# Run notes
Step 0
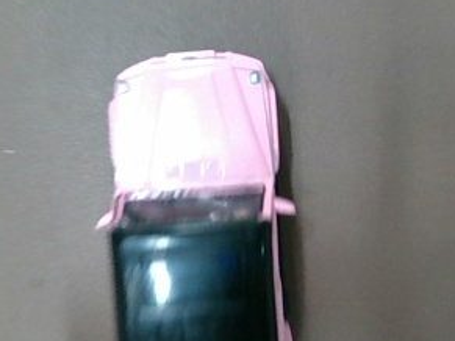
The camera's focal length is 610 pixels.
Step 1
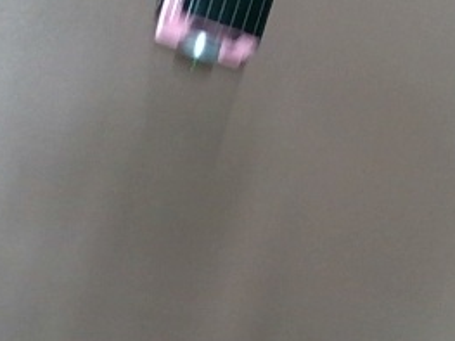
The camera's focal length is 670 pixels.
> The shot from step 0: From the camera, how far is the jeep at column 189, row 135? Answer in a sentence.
It's 0.171m away.
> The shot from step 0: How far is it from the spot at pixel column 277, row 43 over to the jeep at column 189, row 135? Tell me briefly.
Close to 0.049m.
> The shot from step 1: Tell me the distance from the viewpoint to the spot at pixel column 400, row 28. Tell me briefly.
Roughly 0.389m.
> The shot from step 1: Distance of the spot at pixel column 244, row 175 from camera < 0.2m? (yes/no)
No.
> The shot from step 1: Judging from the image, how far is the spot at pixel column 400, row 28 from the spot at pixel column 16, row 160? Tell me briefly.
Somewhere around 0.227m.
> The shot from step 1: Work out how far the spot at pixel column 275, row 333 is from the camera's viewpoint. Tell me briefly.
Roughly 0.396m from the viewpoint.
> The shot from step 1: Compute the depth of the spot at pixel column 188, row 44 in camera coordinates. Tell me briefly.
0.334m.
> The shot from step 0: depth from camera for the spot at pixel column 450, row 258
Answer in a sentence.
Its depth is about 0.200m.
